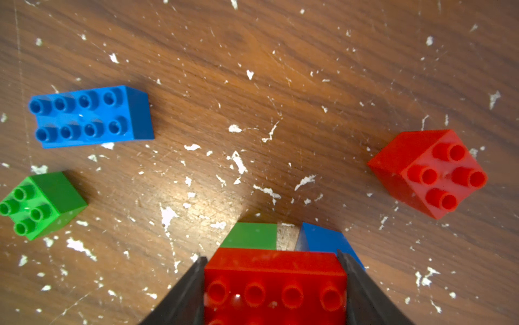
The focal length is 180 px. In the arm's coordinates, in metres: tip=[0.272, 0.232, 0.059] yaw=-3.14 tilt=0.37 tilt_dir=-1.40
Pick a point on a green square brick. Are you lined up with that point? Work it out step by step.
Green square brick: pixel (256, 236)
Spot straight below the gripper: (269, 268)
Offset right in the image: about -0.009 m
Offset up in the image: about 0.005 m
Image right, in the arm's axes = (cos(yaw), sin(yaw)) = (cos(-3.14), sin(-3.14)) = (-1.000, -0.002)
Image up, in the arm's axes = (-sin(yaw), cos(yaw)) = (0.002, -1.000)
Move = offset right * image right + offset up * image up = -0.009 * (-1.000, -0.002) + 0.005 * (0.002, -1.000) = (0.009, -0.005) m
New position = tip + move = (0.272, 0.232) + (0.009, -0.005) = (0.281, 0.227) m
Distance to move = sqrt(0.009^2 + (-0.005)^2) = 0.010 m
Lined up (within 0.02 m)? 0.010 < 0.02, so yes
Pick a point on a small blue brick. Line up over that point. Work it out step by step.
Small blue brick: pixel (100, 115)
Spot straight below the gripper: (269, 268)
Offset right in the image: about -0.108 m
Offset up in the image: about 0.075 m
Image right, in the arm's axes = (cos(yaw), sin(yaw)) = (cos(-3.14), sin(-3.14)) = (-1.000, -0.002)
Image up, in the arm's axes = (-sin(yaw), cos(yaw)) = (0.002, -1.000)
Move = offset right * image right + offset up * image up = -0.108 * (-1.000, -0.002) + 0.075 * (0.002, -1.000) = (0.108, -0.075) m
New position = tip + move = (0.272, 0.232) + (0.108, -0.075) = (0.380, 0.157) m
Distance to move = sqrt(0.108^2 + (-0.075)^2) = 0.131 m
Lined up to begin with (within 0.02 m)? 0.131 >= 0.02, so no
